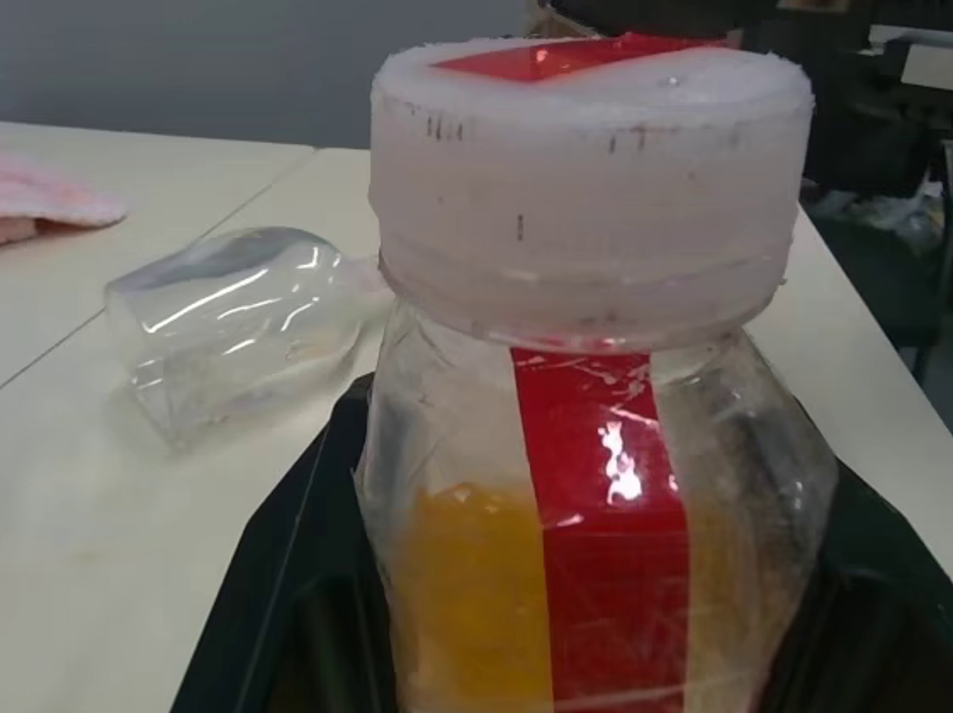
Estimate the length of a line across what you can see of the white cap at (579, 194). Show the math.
Actual size ≈ 3.8 cm
Opposite edges: (370, 186), (796, 204)
Size in the image = √((796 − 370)² + (204 − 186)²) = 426 px
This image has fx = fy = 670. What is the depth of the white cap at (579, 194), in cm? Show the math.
Depth = focal length × actual size / size in the image = 670 × 3.8 / 426 = 6.0 cm
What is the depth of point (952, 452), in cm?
25.8
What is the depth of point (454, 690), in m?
0.063
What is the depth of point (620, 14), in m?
0.088
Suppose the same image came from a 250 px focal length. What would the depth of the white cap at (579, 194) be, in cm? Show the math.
Depth = focal length × actual size / size in the image = 250 × 3.8 / 426 = 2.2 cm
